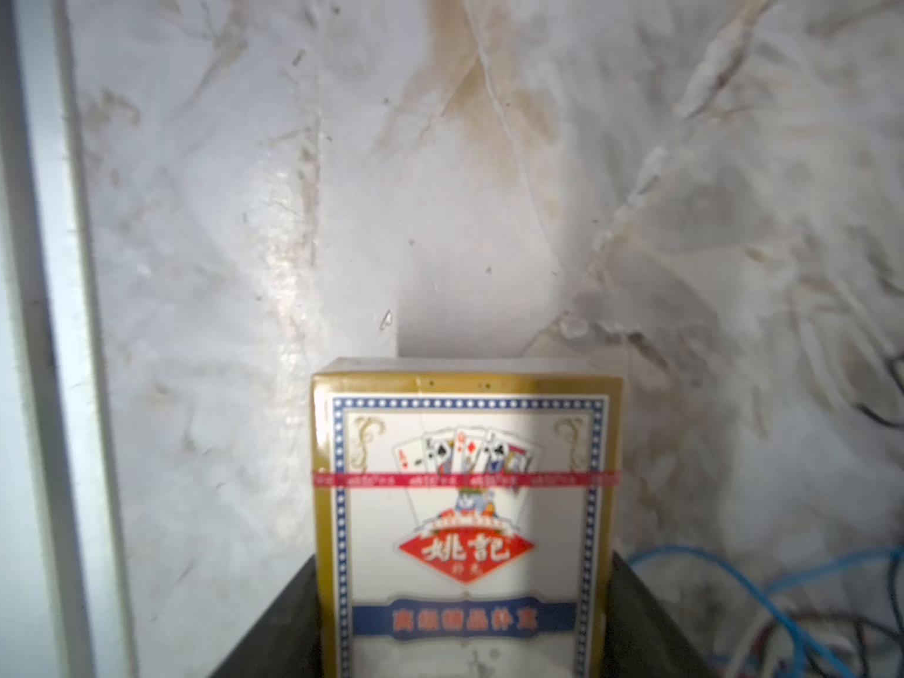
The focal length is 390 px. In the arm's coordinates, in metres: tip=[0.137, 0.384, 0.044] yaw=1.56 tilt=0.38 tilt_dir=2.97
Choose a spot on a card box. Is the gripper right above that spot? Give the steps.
Card box: at (465, 515)
Going straight down, the gripper lands at: (467, 572)
Offset right in the image: about -0.002 m
Offset up in the image: about 0.022 m
Image right, in the arm's axes = (cos(yaw), sin(yaw)) = (cos(1.56), sin(1.56)) = (0.011, 1.000)
Image up, in the arm's axes = (-sin(yaw), cos(yaw)) = (-1.000, 0.011)
Move = offset right * image right + offset up * image up = -0.002 * (0.011, 1.000) + 0.022 * (-1.000, 0.011) = (-0.022, -0.002) m
Target = tip + move = (0.137, 0.384) + (-0.022, -0.002) = (0.115, 0.382) m
Length of the move = sqrt((-0.022)^2 + (-0.002)^2) = 0.022 m
Lined up (within 0.02 m)? 0.022 >= 0.02, so no
